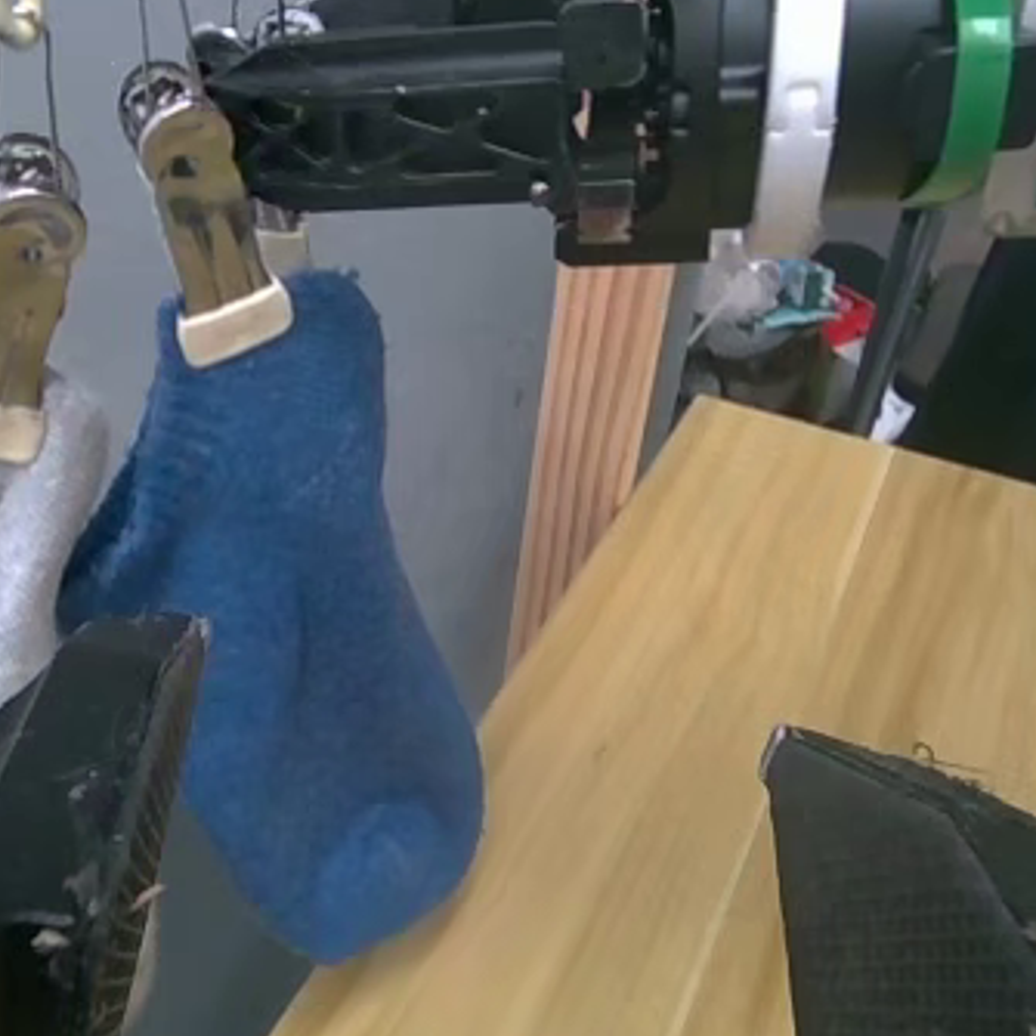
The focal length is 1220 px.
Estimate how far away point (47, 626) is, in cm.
23.3
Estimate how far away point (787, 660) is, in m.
0.447
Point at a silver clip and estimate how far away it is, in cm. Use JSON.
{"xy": [233, 298], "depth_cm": 21.2}
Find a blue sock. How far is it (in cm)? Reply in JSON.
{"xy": [335, 777], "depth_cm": 29.3}
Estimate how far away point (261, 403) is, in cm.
22.6
